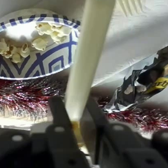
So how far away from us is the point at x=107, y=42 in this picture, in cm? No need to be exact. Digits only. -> 45
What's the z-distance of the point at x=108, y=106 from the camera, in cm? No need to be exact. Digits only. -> 60
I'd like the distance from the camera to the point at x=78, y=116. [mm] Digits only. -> 157
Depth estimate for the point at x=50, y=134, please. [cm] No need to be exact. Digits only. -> 12
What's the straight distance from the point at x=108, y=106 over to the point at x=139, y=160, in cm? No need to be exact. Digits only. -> 50
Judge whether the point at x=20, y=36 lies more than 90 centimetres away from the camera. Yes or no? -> no
